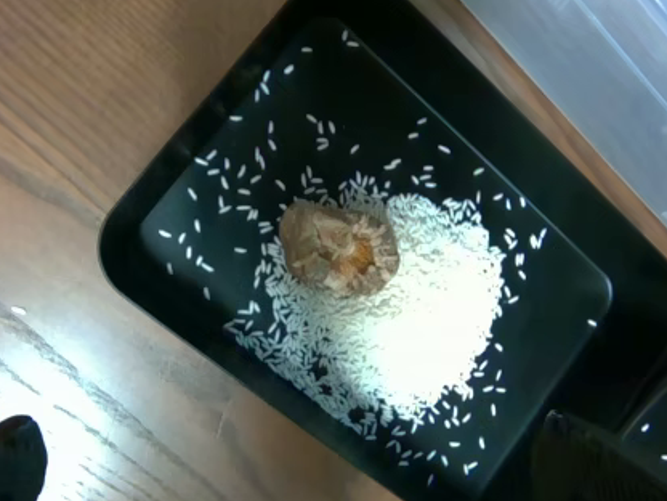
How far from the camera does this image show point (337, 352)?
0.281 meters

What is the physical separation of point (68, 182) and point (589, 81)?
27.5 cm

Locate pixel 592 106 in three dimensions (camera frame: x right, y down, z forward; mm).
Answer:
(145, -81, 305)

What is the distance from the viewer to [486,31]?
308mm

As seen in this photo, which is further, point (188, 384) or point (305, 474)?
point (305, 474)

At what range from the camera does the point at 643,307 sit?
1.049 feet

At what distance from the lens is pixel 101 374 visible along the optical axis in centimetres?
24.8

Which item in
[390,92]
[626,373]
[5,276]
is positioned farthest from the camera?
[626,373]

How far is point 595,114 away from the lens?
308mm

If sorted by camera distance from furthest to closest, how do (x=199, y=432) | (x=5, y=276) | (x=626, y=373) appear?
(x=626, y=373), (x=199, y=432), (x=5, y=276)

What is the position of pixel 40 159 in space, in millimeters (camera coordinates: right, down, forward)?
(-140, -43, 238)

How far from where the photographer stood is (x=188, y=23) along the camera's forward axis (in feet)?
0.843

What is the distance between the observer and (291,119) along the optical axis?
0.887 ft

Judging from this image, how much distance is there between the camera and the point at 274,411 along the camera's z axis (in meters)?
0.275

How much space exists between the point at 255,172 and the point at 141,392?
0.125 meters

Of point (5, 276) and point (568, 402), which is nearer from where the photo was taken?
point (5, 276)

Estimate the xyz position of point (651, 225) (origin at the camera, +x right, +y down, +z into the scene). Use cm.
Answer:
(20.2, -1.6, 34.8)

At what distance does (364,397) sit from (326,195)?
112mm

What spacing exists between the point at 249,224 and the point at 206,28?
10.1cm

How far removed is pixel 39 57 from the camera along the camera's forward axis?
0.777 ft

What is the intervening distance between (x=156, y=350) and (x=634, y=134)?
0.927ft

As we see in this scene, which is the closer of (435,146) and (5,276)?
(5,276)

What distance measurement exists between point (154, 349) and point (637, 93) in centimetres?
27.5
